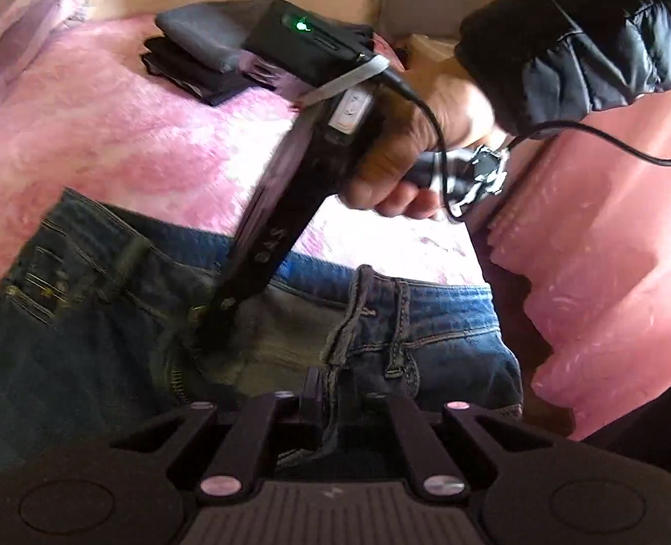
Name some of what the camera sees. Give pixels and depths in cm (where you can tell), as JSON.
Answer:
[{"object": "black sleeve", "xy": [621, 36]}, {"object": "pink bed cover", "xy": [85, 138], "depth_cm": 39.0}]

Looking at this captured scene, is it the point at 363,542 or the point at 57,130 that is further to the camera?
the point at 57,130

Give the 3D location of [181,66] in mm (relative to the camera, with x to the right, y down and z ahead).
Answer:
(-230, -314, 474)

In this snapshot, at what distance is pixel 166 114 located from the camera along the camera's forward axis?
0.44 meters

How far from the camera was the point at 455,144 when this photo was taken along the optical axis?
19.5cm

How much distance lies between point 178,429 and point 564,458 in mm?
85

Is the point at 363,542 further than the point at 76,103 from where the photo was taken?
No

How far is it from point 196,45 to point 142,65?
0.17m

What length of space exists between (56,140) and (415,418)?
0.54 meters

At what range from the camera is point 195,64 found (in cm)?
47.4

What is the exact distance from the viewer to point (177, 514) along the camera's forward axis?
4.9 centimetres

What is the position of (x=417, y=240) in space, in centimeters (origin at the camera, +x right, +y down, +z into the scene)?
(8.3, -3.3, 37.5)

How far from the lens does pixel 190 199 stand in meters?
0.35

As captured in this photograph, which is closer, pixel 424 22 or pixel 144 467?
pixel 144 467

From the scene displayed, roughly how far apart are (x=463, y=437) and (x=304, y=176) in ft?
0.43

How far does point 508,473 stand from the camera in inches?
2.31

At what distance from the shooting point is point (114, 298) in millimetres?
251

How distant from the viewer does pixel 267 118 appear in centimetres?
46.3
